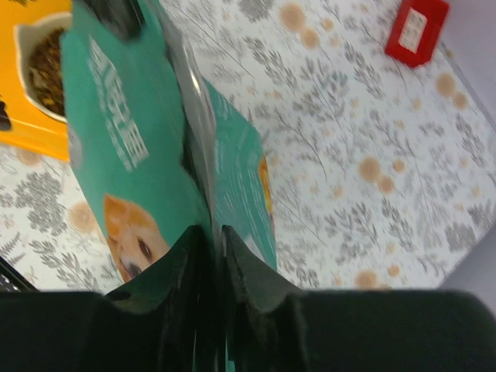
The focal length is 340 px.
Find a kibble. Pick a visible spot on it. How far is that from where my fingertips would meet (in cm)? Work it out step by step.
Where the fingertips would meet: pixel (210, 231), depth ≈ 14.9 cm
Kibble: pixel (46, 56), depth ≈ 38.5 cm
Forward = object depth − fingertip depth = 38.5 − 14.9 = 23.6 cm
Right of the fingertips ≈ -19.2 cm
Down from the fingertips ≈ -17.3 cm
Straight-line distance = √(forward² + right² + down²) = √(23.6² + (-19.2)² + (-17.3)²) = 35.0 cm
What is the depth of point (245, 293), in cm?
7.5
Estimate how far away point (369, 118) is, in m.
0.531
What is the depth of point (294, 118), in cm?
50.3
